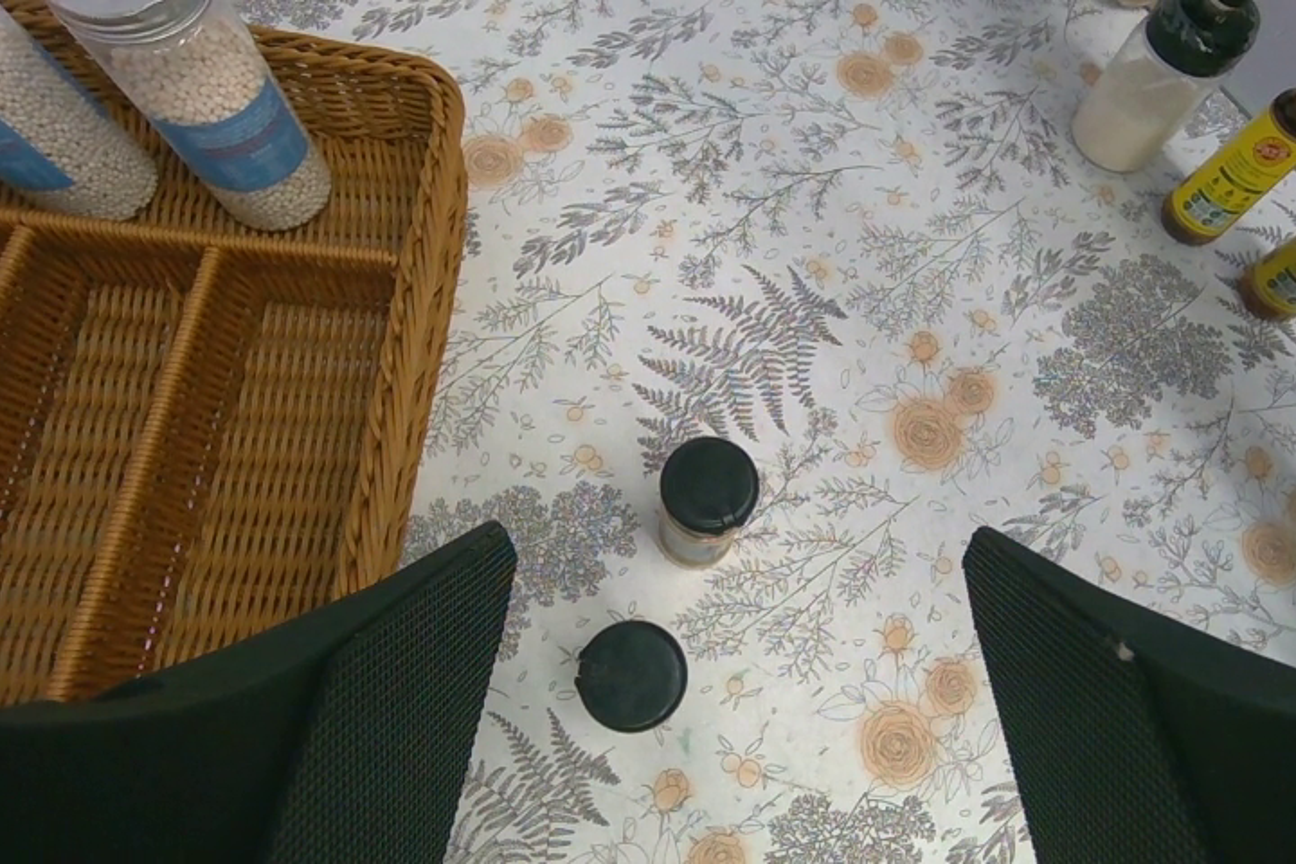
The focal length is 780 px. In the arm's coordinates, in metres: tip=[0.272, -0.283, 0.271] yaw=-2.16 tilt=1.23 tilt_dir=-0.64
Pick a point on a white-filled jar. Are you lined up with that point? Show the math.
White-filled jar: pixel (173, 45)
Spot straight below the gripper: (672, 656)
Gap right in the image: about -0.220 m
Gap up in the image: about 0.227 m
Image right, in the arm's axes = (cos(yaw), sin(yaw)) = (cos(-2.16), sin(-2.16)) = (-0.556, -0.831)
Image up, in the arm's axes = (-sin(yaw), cos(yaw)) = (0.831, -0.556)
Move = gap right * image right + gap up * image up = -0.220 * (-0.556, -0.831) + 0.227 * (0.831, -0.556) = (0.311, 0.057) m
New position = tip + move = (0.272, -0.283) + (0.311, 0.057) = (0.583, -0.226) m
Length of the move = sqrt(0.311^2 + 0.057^2) = 0.316 m
Lined up (within 0.02 m)? 0.316 >= 0.02, so no
